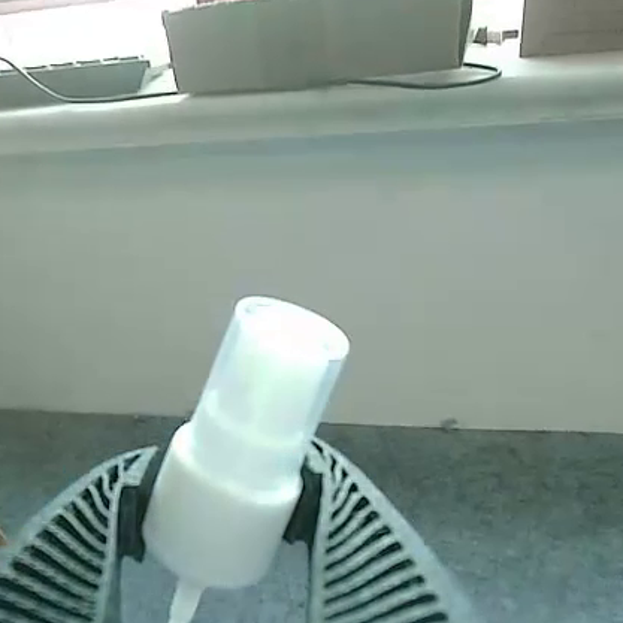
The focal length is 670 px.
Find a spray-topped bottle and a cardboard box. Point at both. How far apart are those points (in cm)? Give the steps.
Spray-topped bottle: at (227, 486), depth ≈ 11.0 cm
Cardboard box: at (580, 12), depth ≈ 41.2 cm
Gap in the image plane ≈ 30.1 cm
Depth gap = 41.2 − 11.0 = 30.2 cm
Straight-line distance = √(gap in the image plane² + depth gap²) = √(30.1² + 30.2²) = 42.6 cm
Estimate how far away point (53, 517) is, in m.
0.099
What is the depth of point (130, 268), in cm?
53.5
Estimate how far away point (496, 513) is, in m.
0.446
